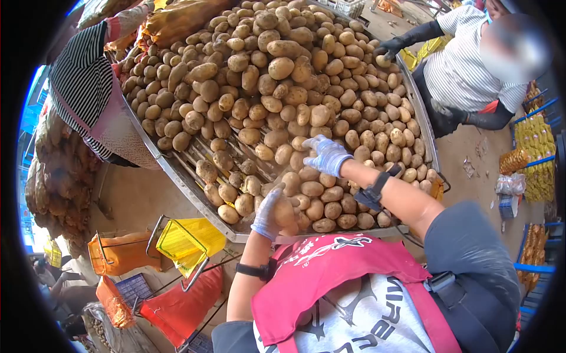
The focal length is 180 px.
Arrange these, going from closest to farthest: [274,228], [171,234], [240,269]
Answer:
[240,269] → [274,228] → [171,234]

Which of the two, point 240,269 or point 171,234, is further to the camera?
point 171,234

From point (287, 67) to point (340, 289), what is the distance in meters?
0.49

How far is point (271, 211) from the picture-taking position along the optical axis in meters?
0.39

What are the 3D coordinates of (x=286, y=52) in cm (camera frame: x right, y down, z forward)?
(-2.1, -33.8, 40.9)

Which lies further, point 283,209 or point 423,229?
point 283,209

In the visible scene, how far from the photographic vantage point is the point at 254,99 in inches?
20.61

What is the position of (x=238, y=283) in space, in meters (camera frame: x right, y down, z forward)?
(-0.114, 0.220, 0.312)

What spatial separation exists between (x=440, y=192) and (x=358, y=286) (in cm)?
76.4

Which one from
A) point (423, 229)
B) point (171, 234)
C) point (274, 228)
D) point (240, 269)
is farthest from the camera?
point (171, 234)

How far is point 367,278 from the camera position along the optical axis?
0.17m

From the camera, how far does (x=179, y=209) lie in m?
1.35

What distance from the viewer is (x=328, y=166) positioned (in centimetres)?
39.0

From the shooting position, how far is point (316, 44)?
541 mm

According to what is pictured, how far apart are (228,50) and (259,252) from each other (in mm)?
579

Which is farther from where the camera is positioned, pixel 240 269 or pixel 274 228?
pixel 274 228

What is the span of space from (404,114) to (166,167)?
844 millimetres

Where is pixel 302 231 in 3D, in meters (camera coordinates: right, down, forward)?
(0.026, 0.157, 0.502)

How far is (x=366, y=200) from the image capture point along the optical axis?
1.261 ft

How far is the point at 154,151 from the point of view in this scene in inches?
18.52

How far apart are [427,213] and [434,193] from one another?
22.13 inches

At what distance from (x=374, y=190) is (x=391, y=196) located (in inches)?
1.47

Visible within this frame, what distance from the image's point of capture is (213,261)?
1.25 m
